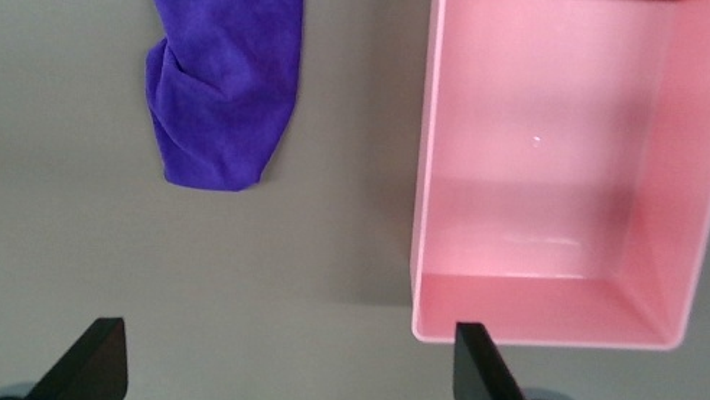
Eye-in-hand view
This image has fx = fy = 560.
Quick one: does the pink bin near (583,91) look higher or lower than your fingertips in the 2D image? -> higher
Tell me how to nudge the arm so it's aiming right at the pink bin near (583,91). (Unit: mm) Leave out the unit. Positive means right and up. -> [251, 53]
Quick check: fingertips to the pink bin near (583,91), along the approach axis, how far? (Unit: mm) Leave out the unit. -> 368
